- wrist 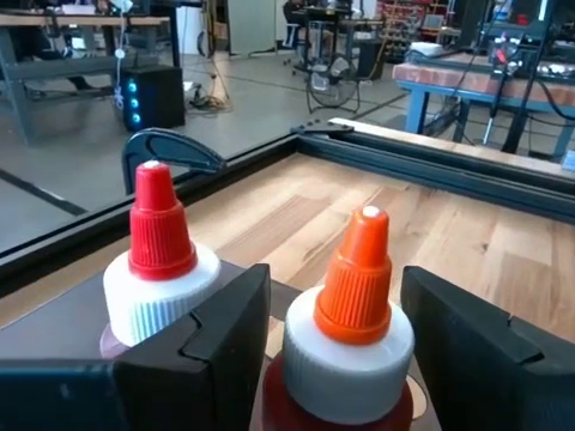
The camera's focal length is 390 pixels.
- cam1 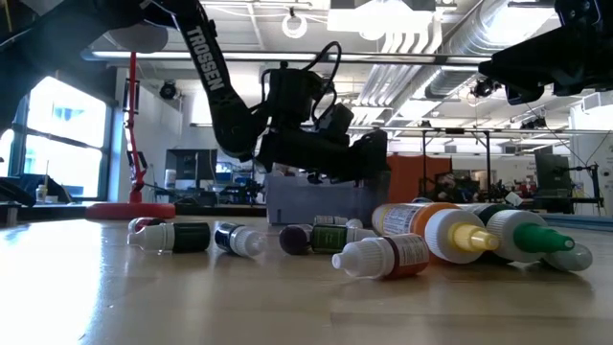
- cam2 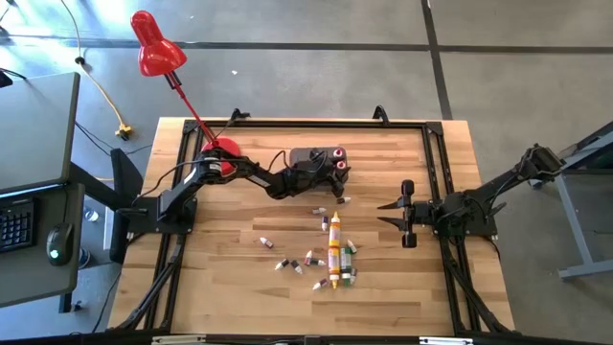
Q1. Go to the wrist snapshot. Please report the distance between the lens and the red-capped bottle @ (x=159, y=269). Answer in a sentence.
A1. Seen from the camera, the red-capped bottle @ (x=159, y=269) lies at a depth of 9.5 centimetres.

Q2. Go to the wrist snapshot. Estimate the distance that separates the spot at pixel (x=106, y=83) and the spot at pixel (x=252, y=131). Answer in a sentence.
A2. From the spot at pixel (x=106, y=83) to the spot at pixel (x=252, y=131) it is 133.7 centimetres.

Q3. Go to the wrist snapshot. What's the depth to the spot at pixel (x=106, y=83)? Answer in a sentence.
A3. Measured from the camera, the spot at pixel (x=106, y=83) is 337.7 centimetres away.

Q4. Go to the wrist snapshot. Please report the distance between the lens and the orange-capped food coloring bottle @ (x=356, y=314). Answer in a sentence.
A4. Seen from the camera, the orange-capped food coloring bottle @ (x=356, y=314) lies at a depth of 7.7 centimetres.

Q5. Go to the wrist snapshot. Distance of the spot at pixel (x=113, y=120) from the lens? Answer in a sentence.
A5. Along the camera's viewing axis, the spot at pixel (x=113, y=120) is 346.9 centimetres out.

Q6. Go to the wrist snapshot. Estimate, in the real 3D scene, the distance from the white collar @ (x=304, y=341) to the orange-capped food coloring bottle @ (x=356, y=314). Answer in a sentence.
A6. Going straight from the white collar @ (x=304, y=341) to the orange-capped food coloring bottle @ (x=356, y=314) covers 1.3 centimetres.

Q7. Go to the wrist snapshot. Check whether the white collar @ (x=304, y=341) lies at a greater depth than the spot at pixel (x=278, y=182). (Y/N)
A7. N

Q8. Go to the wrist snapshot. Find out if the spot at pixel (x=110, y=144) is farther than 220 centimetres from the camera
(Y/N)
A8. Y

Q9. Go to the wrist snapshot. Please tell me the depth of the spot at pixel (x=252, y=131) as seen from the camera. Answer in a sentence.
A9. The distance between the lens and the spot at pixel (x=252, y=131) is 321.9 centimetres.

